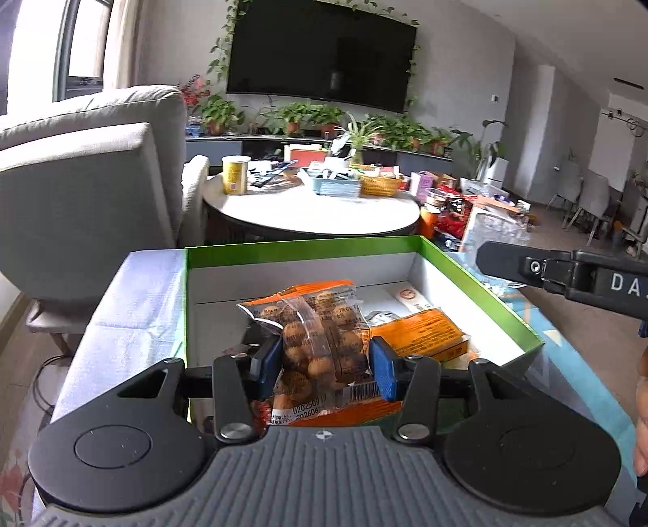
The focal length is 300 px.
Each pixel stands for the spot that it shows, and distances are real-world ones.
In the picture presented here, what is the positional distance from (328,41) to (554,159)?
3.505 meters

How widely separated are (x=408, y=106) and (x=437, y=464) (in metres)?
3.060

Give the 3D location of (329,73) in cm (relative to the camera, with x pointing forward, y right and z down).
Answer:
(217.5, 6.3, -168.4)

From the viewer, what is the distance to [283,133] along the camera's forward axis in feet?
7.501

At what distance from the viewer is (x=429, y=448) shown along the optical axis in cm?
5.5

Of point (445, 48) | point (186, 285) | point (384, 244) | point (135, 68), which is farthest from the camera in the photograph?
point (445, 48)

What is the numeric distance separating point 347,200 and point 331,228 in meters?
0.253

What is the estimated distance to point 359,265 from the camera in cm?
35.9

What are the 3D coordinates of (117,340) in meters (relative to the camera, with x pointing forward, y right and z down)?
(0.244, -0.202, 0.067)

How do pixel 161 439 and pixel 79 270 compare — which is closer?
pixel 161 439

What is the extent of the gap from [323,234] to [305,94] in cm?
205.8

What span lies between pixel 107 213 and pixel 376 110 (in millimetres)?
2614

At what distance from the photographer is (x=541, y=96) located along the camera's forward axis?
2.730 meters

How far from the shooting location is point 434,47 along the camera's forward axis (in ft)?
7.208

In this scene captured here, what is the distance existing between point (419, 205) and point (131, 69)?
7.156 feet

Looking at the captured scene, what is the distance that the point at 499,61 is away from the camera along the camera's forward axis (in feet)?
7.831

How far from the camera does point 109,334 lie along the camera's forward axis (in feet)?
0.814

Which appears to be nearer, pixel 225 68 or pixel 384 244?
pixel 384 244

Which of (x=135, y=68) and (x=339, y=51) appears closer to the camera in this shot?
(x=135, y=68)

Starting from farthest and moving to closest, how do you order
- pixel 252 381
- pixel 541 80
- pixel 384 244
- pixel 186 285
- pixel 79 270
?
pixel 541 80 > pixel 79 270 > pixel 384 244 > pixel 186 285 > pixel 252 381

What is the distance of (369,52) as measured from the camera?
2.122 m

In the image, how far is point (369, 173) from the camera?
108.0 centimetres

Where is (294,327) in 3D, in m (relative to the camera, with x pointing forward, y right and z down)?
(0.148, -0.014, 0.027)
